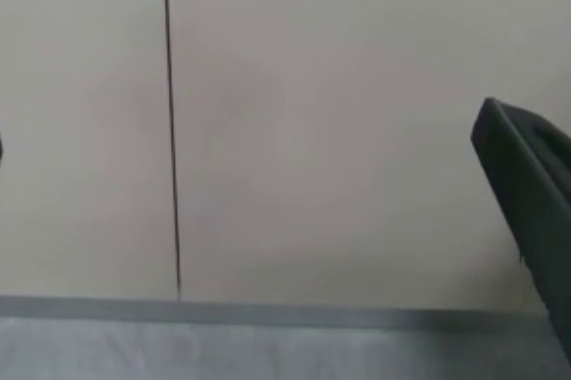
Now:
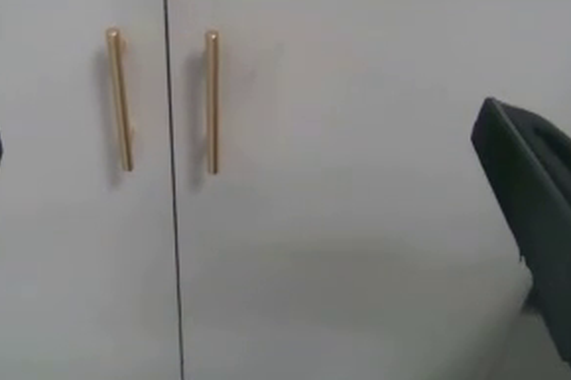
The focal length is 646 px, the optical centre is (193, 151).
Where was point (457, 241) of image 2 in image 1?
[515, 63]
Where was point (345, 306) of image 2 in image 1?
[373, 162]
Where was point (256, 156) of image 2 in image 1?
out of view
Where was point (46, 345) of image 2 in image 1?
[16, 224]
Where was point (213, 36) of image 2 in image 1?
out of view
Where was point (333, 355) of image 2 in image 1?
[357, 235]
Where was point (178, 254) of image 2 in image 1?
[171, 88]
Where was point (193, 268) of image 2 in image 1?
[190, 108]
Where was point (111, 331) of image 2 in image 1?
[92, 203]
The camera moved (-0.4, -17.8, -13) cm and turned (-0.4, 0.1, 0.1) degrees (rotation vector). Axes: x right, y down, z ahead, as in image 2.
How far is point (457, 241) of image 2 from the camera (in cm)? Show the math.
In image 1: (515, 63)
Lens distortion: small
With the camera's turn undone = (515, 63) rotated by (0.4, -0.1, -0.1) degrees = (514, 58)
Parallax in y = 58 - 241 = -183 px
Pixels from centre = 58 - 151 = -93 px
Depth = (focal length * move down - pixels from centre * move ahead) / parallax = (646 * (-17.8) - (-93) * (-13)) / (-183) = (-11498.8 - 1209) / (-183) = -12707.8 / (-183) = 69.4 cm
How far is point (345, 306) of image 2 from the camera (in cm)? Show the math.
In image 1: (373, 162)
Lens distortion: small
With the camera's turn undone = (373, 162) rotated by (0.4, -0.1, -0.1) degrees = (372, 157)
Parallax in y = 157 - 306 = -149 px
Pixels from centre = 157 - 151 = 6 px
Depth = (focal length * move down - pixels from centre * move ahead) / parallax = (646 * (-17.8) - 6 * (-13)) / (-149) = (-11498.8 - (-78)) / (-149) = -11420.8 / (-149) = 76.6 cm
